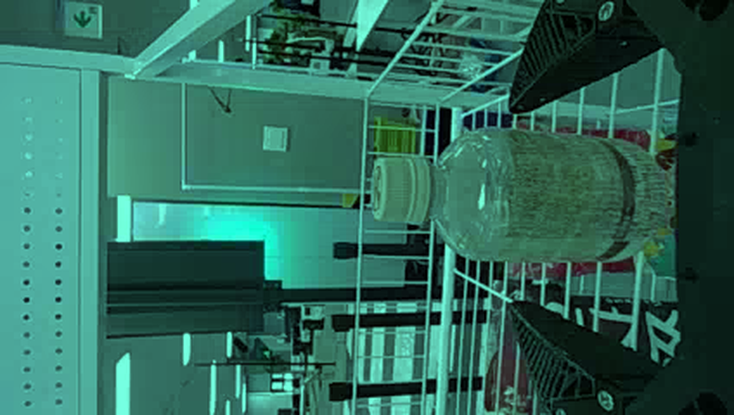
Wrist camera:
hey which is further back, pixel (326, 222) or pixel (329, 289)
Pixel (326, 222).
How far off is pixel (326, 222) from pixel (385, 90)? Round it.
172 cm.
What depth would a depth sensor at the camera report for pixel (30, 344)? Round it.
34 cm.
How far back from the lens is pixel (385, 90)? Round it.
37 cm.
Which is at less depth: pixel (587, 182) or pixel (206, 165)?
Pixel (587, 182).
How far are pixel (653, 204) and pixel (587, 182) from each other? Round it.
4 cm.
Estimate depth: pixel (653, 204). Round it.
16 cm.
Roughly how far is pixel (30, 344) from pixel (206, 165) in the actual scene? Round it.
168 cm.
